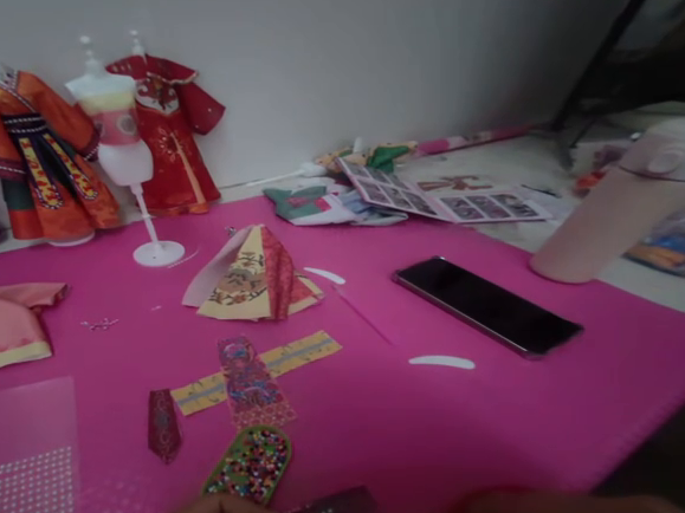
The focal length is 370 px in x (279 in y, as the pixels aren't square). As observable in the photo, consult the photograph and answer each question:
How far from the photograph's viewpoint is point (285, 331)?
0.34m

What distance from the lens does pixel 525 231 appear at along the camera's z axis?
0.59 meters

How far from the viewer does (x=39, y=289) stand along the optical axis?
0.31 metres

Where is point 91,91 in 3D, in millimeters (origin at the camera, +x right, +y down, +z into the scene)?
(-193, -171, 269)

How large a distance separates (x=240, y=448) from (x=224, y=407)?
4.0cm

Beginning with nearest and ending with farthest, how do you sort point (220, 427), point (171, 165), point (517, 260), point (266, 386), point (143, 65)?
1. point (220, 427)
2. point (266, 386)
3. point (143, 65)
4. point (171, 165)
5. point (517, 260)

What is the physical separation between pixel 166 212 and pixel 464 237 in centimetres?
41.4

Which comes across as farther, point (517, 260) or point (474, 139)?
point (474, 139)

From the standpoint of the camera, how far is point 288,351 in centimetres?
31.5

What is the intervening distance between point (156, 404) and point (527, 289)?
39.9 cm

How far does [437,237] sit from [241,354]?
352 mm

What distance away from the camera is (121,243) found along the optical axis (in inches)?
17.27

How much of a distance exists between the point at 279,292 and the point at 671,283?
443 mm

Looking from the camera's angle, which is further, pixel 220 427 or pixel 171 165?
pixel 171 165

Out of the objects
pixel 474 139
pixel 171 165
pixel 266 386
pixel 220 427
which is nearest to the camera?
pixel 220 427

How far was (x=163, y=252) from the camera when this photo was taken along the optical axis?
419 millimetres

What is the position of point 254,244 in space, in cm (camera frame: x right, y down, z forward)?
(-10.0, -1.8, 41.3)

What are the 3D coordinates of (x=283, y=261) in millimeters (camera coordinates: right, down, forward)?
(-66, 7, 405)

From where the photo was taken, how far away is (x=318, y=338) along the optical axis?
1.109 feet

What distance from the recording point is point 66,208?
0.38 metres

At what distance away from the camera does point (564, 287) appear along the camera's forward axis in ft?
1.55

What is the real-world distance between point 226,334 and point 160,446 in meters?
0.13

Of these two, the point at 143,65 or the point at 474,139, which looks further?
the point at 474,139
